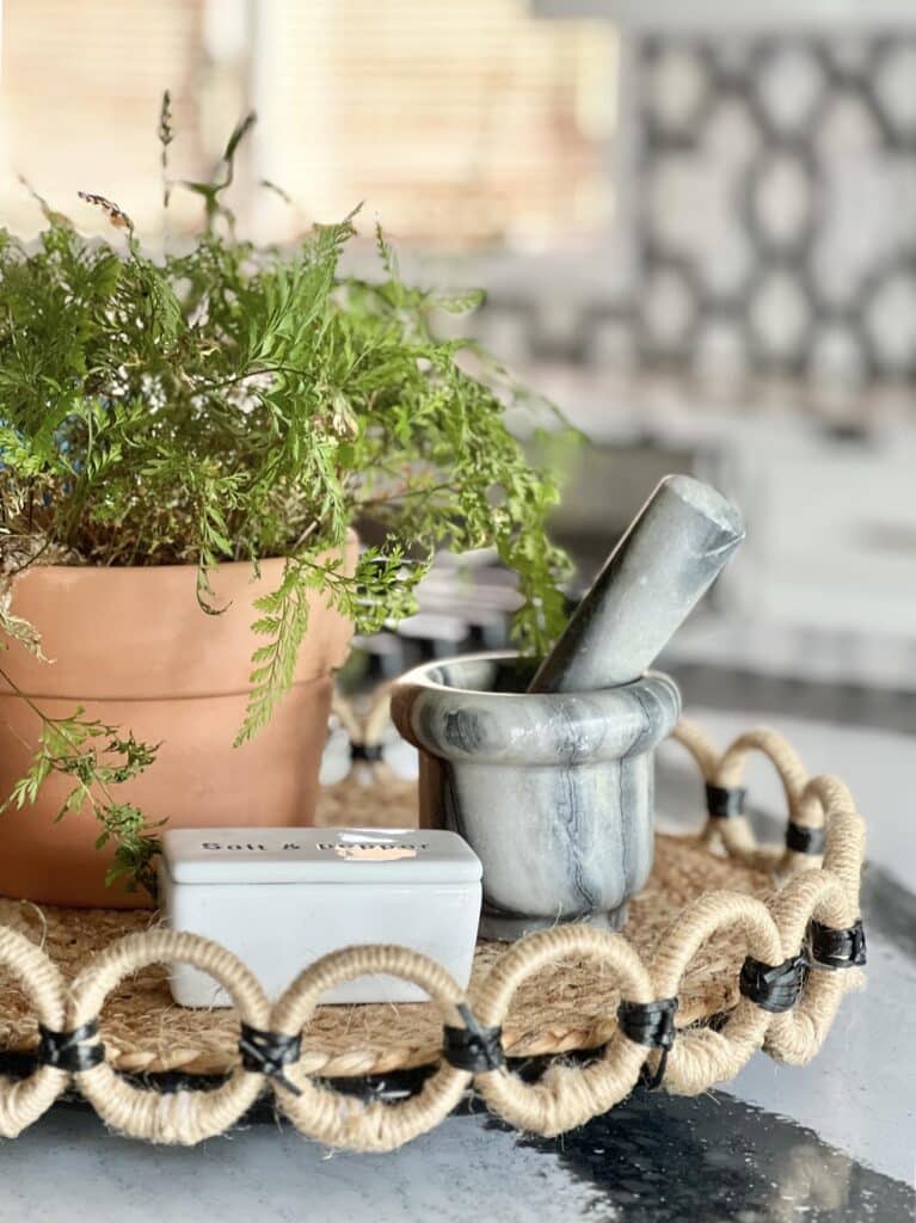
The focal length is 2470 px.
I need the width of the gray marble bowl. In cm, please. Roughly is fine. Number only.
12
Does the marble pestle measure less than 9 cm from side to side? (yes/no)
yes
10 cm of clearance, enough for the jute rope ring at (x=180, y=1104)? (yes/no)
yes
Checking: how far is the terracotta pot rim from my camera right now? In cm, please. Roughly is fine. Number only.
99
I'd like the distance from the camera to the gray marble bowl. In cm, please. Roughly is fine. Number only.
98
